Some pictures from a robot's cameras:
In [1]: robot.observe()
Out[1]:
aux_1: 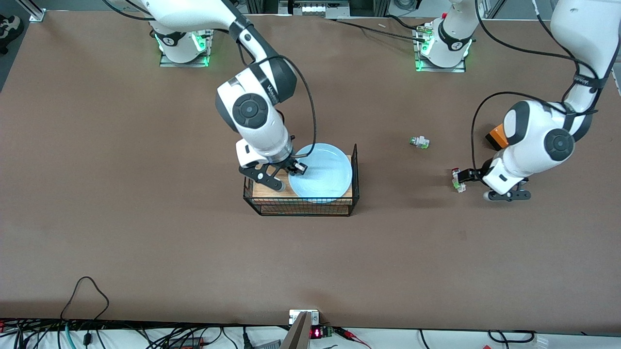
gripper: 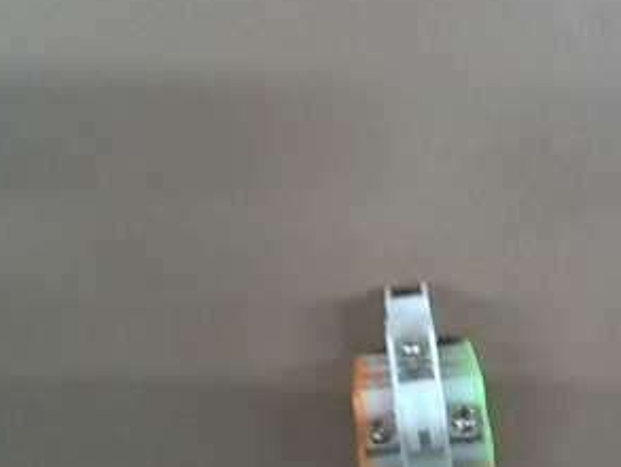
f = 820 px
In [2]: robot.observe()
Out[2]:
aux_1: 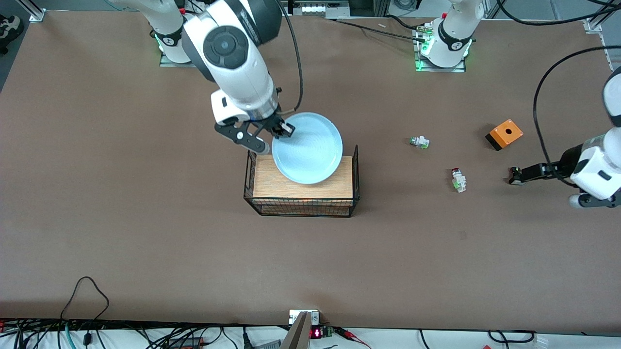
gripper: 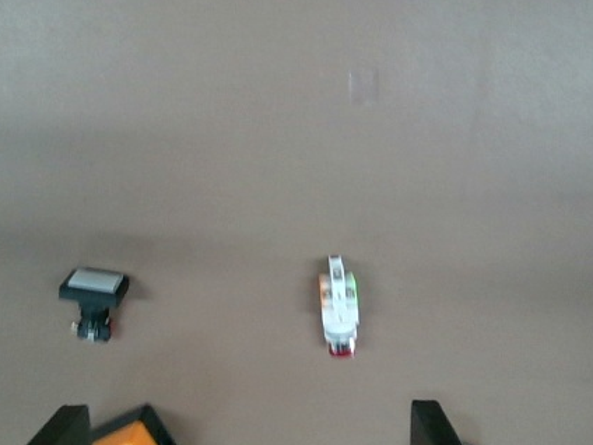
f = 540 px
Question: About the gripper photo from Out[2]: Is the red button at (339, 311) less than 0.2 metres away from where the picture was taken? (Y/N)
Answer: N.

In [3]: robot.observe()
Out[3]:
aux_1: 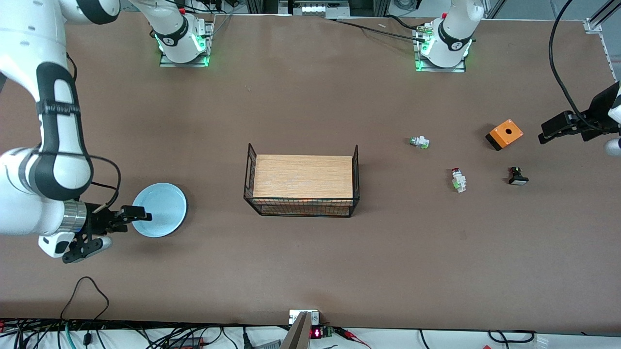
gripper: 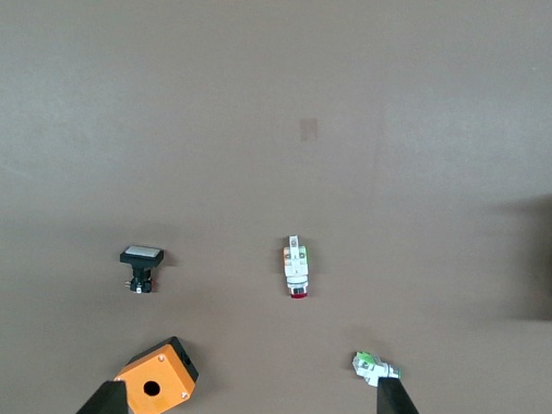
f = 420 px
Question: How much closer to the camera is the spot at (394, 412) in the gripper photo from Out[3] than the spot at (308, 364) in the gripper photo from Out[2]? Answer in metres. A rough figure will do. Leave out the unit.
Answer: 0.37

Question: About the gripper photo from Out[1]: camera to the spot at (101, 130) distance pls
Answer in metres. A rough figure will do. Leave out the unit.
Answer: 0.20

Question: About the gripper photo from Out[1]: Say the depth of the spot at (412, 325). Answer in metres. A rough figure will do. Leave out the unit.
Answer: 0.19

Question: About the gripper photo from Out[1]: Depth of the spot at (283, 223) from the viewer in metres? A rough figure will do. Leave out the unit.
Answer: 0.20

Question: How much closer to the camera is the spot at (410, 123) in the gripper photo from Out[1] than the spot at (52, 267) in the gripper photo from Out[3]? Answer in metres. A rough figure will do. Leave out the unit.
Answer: 0.40

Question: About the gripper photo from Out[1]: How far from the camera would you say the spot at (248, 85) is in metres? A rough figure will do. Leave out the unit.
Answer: 0.19

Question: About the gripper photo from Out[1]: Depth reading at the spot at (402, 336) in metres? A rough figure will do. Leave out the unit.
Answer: 0.19

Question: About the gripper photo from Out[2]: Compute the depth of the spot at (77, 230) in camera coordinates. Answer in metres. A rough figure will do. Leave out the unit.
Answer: 0.46

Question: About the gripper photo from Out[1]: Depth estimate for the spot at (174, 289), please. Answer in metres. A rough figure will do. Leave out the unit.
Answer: 0.21

